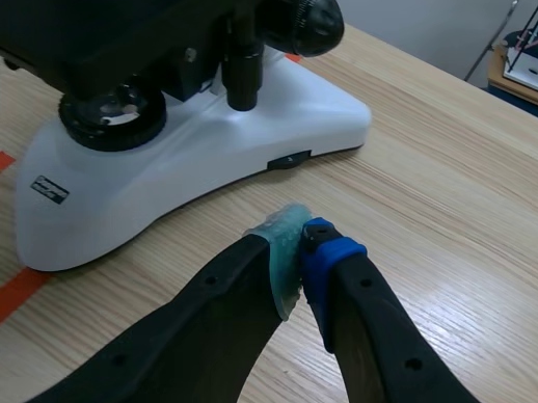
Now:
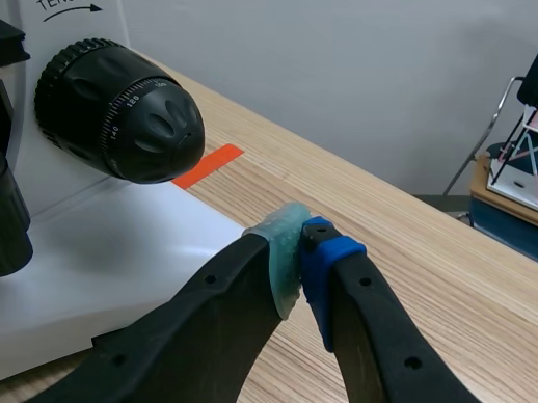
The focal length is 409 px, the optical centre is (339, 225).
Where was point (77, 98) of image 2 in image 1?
[279, 2]
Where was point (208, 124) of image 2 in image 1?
hidden
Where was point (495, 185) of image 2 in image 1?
[511, 72]
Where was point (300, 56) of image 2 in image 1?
out of view
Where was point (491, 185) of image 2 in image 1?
[508, 72]
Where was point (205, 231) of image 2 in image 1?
[325, 94]
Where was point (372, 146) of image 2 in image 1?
[392, 41]
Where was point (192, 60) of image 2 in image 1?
out of view
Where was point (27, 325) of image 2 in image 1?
[246, 147]
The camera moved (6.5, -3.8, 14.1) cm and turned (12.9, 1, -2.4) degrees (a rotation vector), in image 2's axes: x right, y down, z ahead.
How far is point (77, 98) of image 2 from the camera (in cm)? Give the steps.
In image 1: (279, 2)
Lens distortion: small
Corrected for the turn = (279, 2) rotated by (-12.9, -1, 2.4) degrees = (284, 107)
Parallax in x = 284 - 77 = 207 px
Pixels from centre = 284 - 339 = -55 px
Depth = (focal length × move right - pixels from centre × move ahead) / parallax = (409 × 6.5 - (-55) × 14.1) / 207 = (2658.5 - (-775.5)) / 207 = 3434 / 207 = 16.6 cm
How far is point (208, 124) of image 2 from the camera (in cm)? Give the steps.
In image 1: hidden, so can't triangulate
Estimated depth ≈ 41.8 cm
